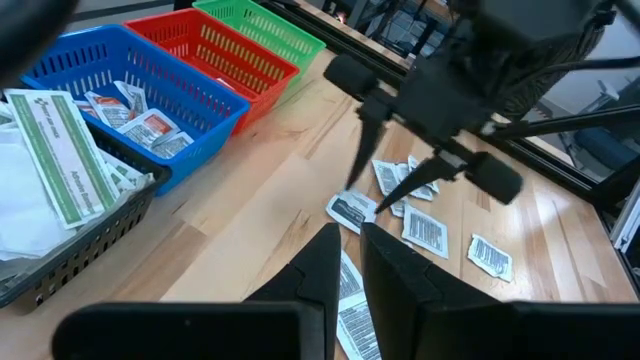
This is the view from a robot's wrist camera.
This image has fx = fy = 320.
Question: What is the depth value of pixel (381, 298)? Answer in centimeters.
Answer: That's 8.1 centimeters.

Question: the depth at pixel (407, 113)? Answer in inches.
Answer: Roughly 10.5 inches.

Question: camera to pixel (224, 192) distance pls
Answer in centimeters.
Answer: Somewhere near 28.9 centimeters.

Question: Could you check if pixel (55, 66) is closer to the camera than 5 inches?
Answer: no

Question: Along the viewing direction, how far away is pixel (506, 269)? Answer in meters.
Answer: It's roughly 0.369 meters from the lens.

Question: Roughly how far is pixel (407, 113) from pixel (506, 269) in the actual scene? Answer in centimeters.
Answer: Best guess: 23.4 centimeters.

